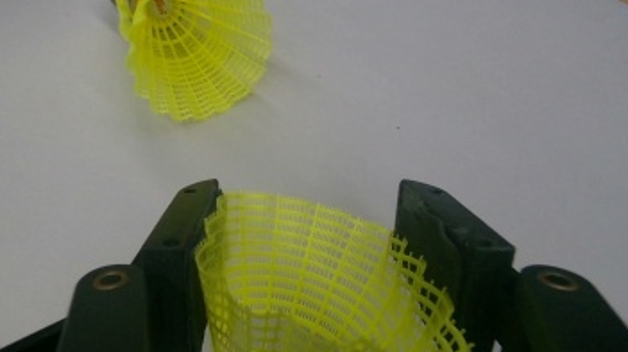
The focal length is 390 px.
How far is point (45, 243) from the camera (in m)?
0.152
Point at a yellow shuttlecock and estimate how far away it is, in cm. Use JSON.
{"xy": [195, 18], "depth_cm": 19.1}
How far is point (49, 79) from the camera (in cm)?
19.6
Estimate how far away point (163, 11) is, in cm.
18.9
